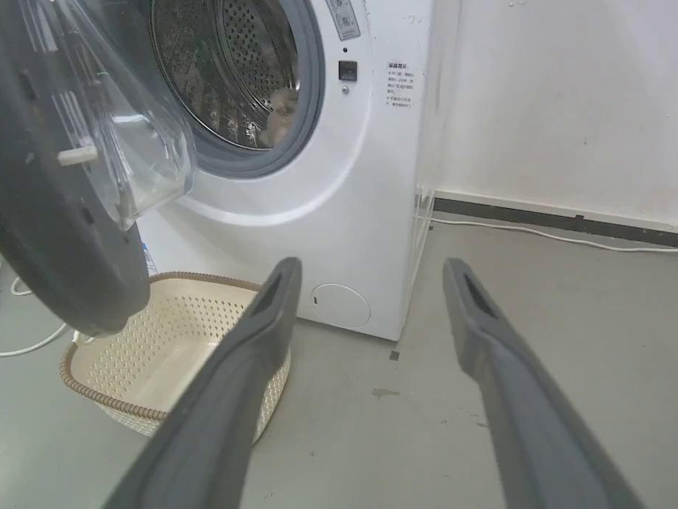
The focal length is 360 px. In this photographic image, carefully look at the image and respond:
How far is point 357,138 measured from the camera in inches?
18.59

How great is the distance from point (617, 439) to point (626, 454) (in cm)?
2.3

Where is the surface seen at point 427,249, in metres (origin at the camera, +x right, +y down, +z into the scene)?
(0.234, -0.014, 0.938)

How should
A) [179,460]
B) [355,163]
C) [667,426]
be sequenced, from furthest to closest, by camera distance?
[667,426], [355,163], [179,460]

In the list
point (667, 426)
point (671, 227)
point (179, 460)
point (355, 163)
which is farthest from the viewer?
point (671, 227)

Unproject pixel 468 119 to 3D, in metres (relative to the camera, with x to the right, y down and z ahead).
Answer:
(0.334, -0.352, 0.899)

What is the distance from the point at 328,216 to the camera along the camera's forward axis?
21.40 inches

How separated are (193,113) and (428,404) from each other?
0.660 metres

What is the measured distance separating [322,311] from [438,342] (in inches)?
9.37

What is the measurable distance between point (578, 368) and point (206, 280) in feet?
2.298

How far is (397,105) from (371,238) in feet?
0.653

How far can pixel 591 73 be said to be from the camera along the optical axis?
0.747m

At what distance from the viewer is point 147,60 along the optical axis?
575 millimetres

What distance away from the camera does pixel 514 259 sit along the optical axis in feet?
2.912

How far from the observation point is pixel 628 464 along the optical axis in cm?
49.9

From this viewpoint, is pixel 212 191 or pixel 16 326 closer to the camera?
pixel 212 191

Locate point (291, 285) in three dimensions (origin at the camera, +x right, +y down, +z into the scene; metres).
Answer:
(-0.013, 0.008, 0.097)

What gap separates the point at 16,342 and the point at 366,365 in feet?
2.348

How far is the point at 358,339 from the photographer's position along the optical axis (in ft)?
2.350

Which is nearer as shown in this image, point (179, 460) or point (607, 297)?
point (179, 460)

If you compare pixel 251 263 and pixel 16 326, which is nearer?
pixel 251 263

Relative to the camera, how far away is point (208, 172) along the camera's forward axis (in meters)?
0.601

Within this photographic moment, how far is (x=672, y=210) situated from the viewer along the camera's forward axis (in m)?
0.851
